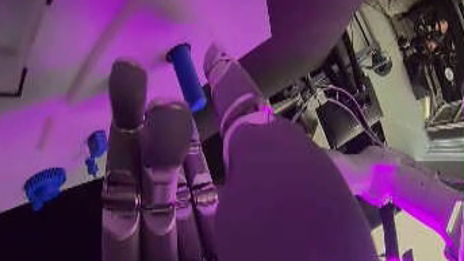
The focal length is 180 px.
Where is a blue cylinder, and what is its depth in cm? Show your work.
Pixel: (179, 56)
Endpoints: (176, 47), (202, 109)
Size in the image = √((202 − 176)² + (109 − 47)²) = 67 px
True size ≈ 4.7 cm
Depth = focal length × true size / size in the image = 180 × 4.7 / 67 = 12.6 cm
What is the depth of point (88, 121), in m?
0.14
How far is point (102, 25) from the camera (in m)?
0.08
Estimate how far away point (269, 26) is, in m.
0.20
